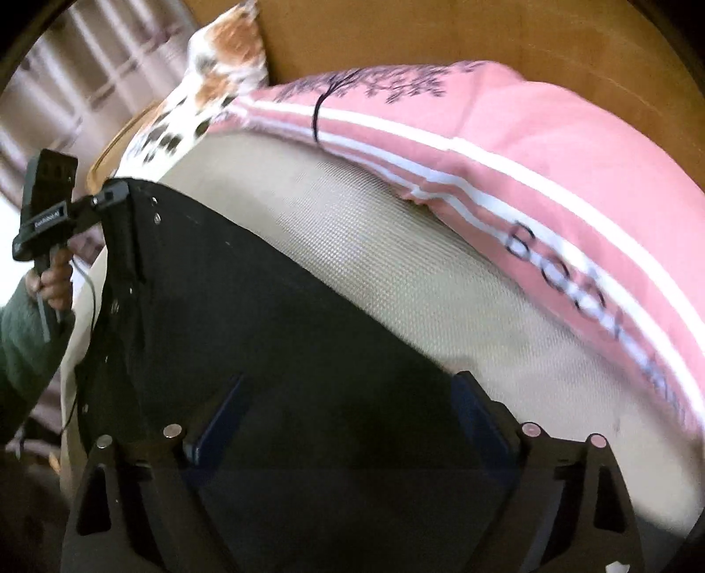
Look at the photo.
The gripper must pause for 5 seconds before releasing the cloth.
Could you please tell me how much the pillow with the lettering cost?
I'm sorry, but I can't tell its price from the photo.
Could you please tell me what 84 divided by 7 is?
It is 12.
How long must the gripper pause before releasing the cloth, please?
It must pause for 5 seconds before releasing the cloth.
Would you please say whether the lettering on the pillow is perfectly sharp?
No, it looks somewhat blurry.
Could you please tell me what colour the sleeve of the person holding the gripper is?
Dark green.
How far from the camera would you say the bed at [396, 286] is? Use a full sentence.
From the look of it, the bed at [396, 286] is 0.175 meters from the camera.
